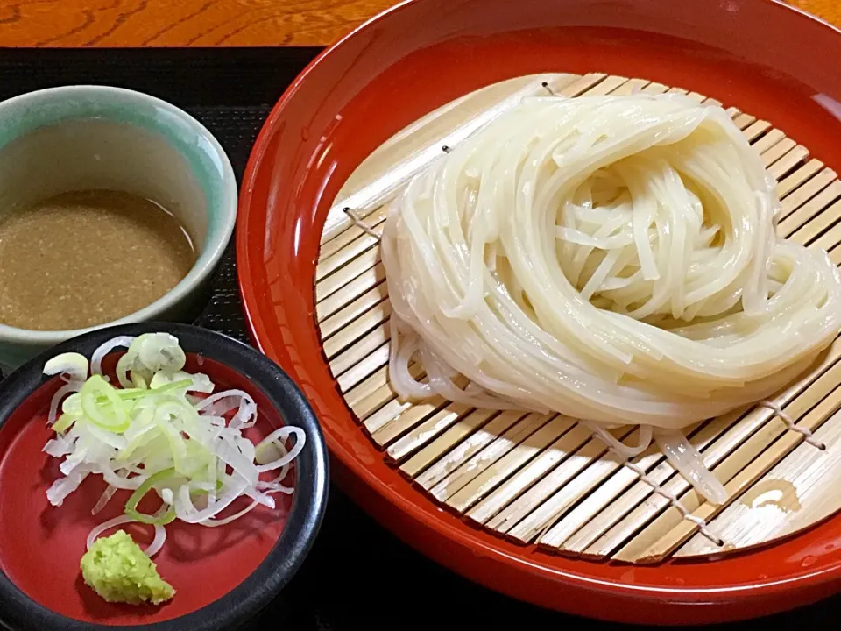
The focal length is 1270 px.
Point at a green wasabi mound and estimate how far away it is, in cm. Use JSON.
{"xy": [123, 571], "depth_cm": 36.0}
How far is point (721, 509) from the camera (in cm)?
46.8
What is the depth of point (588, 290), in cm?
50.5
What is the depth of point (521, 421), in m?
0.49
